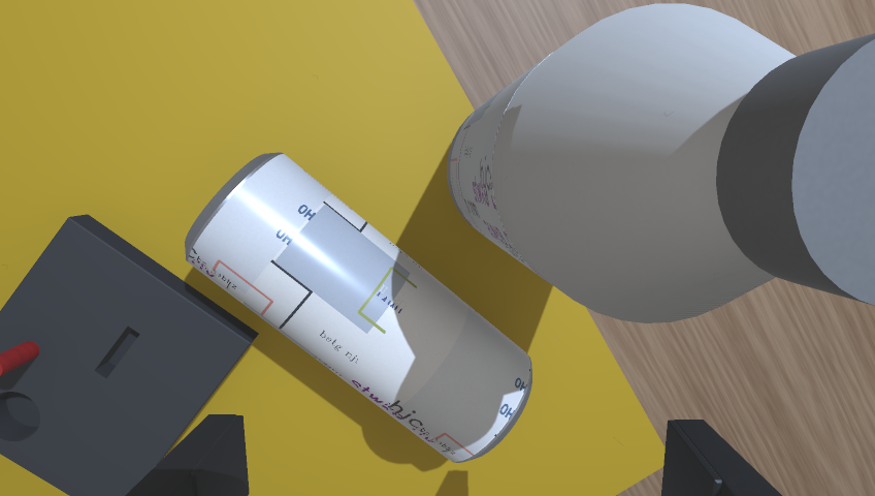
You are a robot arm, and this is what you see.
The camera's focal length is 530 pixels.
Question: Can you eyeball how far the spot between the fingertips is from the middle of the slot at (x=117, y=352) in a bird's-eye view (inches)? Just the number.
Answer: 5

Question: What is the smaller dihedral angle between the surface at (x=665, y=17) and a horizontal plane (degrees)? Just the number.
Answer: 62

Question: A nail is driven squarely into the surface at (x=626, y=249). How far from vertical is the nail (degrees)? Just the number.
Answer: 62

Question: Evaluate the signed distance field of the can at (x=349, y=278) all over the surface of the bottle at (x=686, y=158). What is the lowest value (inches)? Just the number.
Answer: 1

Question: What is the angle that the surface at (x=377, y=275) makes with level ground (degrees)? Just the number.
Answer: 39

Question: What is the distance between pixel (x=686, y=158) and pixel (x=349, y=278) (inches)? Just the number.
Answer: 5

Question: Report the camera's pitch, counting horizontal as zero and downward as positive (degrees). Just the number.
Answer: 81

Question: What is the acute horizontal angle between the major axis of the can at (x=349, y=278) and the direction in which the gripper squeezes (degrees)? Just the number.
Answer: 41

